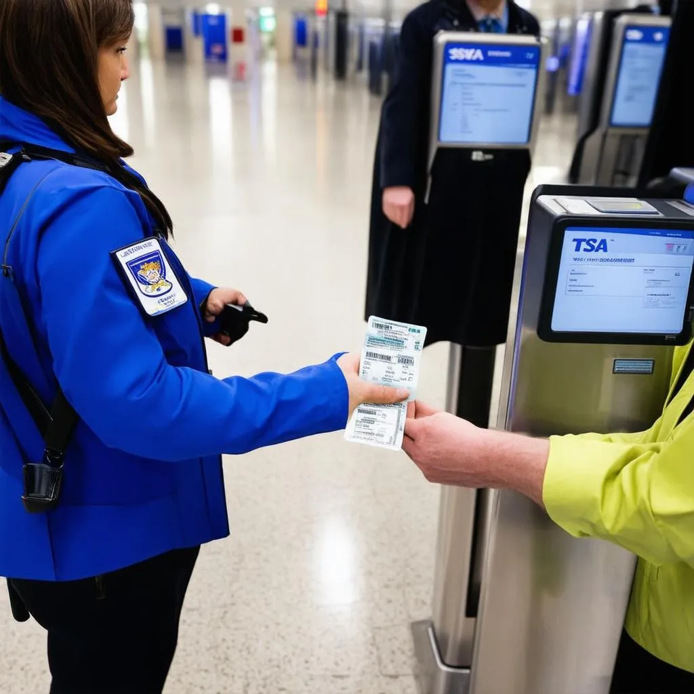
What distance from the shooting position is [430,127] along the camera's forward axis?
7.10ft

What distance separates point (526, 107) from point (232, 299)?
3.82 feet

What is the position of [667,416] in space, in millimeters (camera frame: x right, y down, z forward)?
(446, 97, 1045)

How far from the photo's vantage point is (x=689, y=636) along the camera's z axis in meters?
1.07

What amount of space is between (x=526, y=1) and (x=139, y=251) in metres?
15.2

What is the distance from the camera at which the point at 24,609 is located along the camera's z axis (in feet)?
4.16

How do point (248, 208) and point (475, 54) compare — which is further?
point (248, 208)

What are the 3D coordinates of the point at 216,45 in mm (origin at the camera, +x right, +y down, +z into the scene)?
(-3705, -8574, 21328)

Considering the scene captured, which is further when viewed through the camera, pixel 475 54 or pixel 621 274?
pixel 475 54

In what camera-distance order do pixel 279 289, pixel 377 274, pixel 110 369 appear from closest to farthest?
pixel 110 369
pixel 377 274
pixel 279 289

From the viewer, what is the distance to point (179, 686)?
189 cm

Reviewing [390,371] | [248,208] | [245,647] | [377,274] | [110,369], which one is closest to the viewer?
[110,369]

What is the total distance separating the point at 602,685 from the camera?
134 cm

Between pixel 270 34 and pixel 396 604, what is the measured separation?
2535cm

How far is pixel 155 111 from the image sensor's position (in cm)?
1095

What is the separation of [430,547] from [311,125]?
887 centimetres

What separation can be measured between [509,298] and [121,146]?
1.50 meters

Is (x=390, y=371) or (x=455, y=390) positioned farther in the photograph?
(x=455, y=390)

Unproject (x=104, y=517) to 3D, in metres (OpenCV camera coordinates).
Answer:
(-0.35, 0.25, 1.09)

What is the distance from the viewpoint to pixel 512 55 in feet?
6.75

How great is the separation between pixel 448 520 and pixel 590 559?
0.68 metres

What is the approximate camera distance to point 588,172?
4.89 metres

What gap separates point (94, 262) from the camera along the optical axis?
2.90 ft
